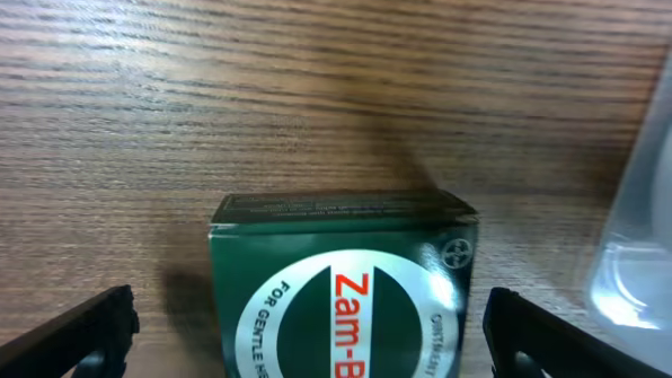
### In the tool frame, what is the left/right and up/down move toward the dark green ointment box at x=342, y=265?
8 mm right and 18 mm up

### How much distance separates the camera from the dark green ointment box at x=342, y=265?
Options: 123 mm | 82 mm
82 mm

